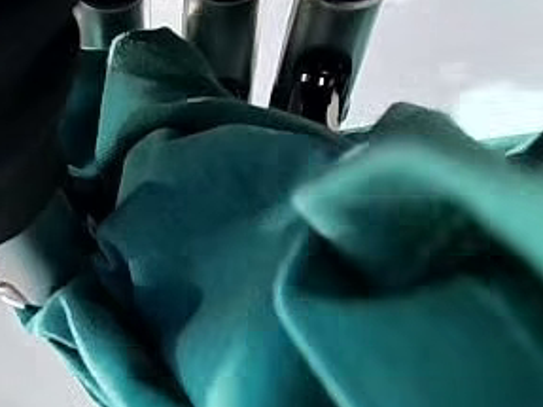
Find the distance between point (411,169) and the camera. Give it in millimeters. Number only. 69
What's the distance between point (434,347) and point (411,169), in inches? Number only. 0.8
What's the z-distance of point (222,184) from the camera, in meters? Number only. 0.088
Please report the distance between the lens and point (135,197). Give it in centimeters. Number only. 8.7
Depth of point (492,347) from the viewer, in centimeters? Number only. 7.2
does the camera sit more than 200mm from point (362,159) nope
